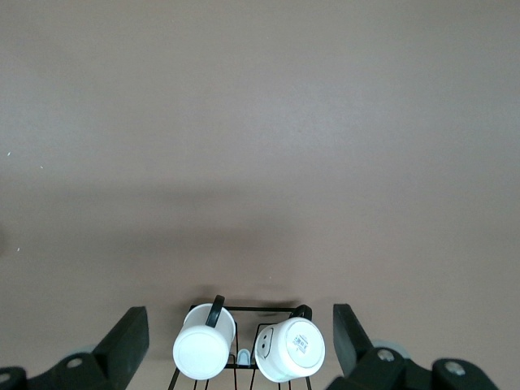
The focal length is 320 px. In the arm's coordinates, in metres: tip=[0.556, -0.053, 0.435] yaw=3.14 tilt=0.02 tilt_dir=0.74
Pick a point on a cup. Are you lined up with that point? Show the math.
Cup: pixel (205, 339)
Spot straight below the gripper: (257, 197)
Error right in the image: about -0.083 m
Error up in the image: about -0.204 m
Image right, in the arm's axes = (cos(yaw), sin(yaw)) = (cos(3.14), sin(3.14)) = (-1.000, 0.002)
Image up, in the arm's axes = (-sin(yaw), cos(yaw)) = (-0.002, -1.000)
Move = error right * image right + error up * image up = -0.083 * (-1.000, 0.002) + (-0.204) * (-0.002, -1.000) = (0.083, 0.204) m
Goal = tip + move = (0.556, -0.053) + (0.083, 0.204) = (0.639, 0.151) m
Distance to move = sqrt(0.083^2 + 0.204^2) = 0.220 m
Lined up (within 0.02 m)? 0.220 >= 0.02, so no
